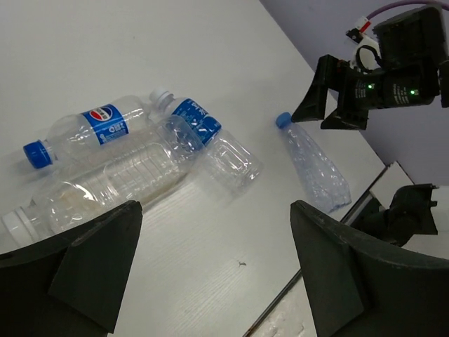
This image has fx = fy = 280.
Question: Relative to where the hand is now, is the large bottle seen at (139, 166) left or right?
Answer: Confirmed: left.

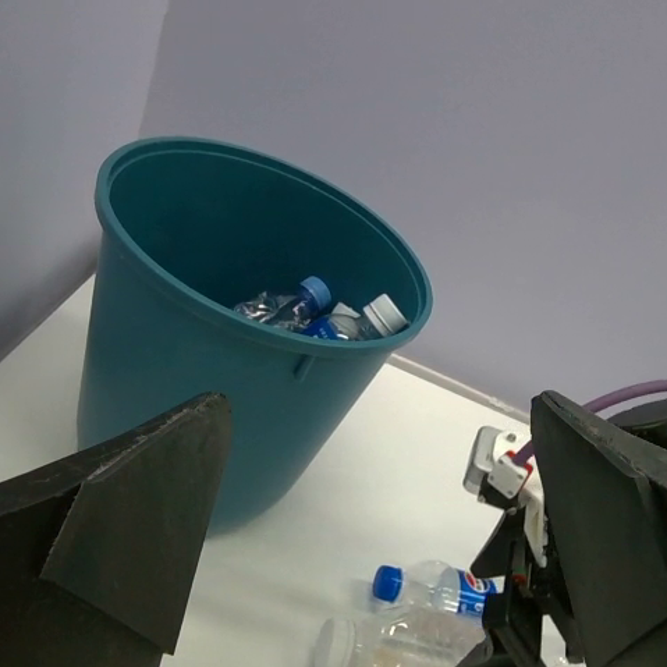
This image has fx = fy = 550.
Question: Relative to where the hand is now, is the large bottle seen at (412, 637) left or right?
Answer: Confirmed: right.

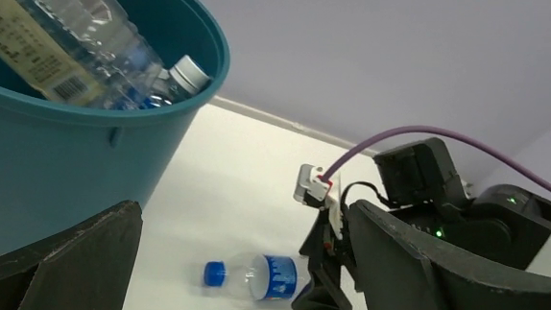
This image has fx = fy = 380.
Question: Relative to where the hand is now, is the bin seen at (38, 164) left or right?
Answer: Confirmed: left.

